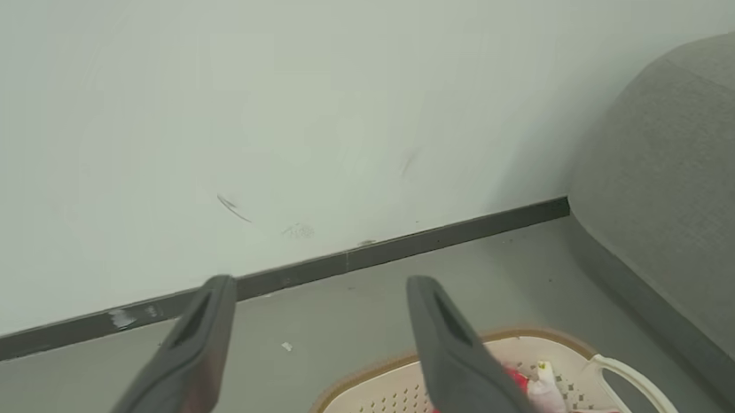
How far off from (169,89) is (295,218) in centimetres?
23.6

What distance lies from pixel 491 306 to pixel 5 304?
66.1 centimetres

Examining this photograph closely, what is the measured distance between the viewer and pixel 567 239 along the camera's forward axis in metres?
0.741

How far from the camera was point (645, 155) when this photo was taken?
0.500m

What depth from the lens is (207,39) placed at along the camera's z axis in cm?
42.7

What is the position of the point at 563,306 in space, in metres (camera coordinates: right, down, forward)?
(0.277, 0.143, 0.632)

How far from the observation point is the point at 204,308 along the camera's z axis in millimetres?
90

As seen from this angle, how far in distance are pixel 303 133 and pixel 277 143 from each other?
3.4 centimetres

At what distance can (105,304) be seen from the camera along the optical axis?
1.871 feet

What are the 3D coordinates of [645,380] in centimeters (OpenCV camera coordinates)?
(22.5, 14.1, 35.7)

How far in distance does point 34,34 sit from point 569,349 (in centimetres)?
57.3

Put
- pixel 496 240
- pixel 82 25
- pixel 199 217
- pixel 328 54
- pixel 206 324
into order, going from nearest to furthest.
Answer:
pixel 206 324
pixel 82 25
pixel 328 54
pixel 199 217
pixel 496 240

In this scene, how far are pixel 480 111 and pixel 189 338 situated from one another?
56.9 centimetres

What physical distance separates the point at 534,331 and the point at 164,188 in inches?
17.03

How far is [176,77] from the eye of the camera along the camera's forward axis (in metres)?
0.438

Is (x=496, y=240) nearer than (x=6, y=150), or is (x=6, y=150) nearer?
(x=6, y=150)

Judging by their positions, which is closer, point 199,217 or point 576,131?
point 199,217

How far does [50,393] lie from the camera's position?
50.9 cm

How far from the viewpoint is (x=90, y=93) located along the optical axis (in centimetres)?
41.6

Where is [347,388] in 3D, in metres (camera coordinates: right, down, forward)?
(-0.017, 0.160, 0.372)

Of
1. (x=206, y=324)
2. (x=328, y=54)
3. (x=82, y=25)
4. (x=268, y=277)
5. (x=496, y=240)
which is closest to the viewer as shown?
(x=206, y=324)

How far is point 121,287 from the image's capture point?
56.4cm

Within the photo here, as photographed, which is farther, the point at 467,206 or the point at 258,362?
the point at 467,206
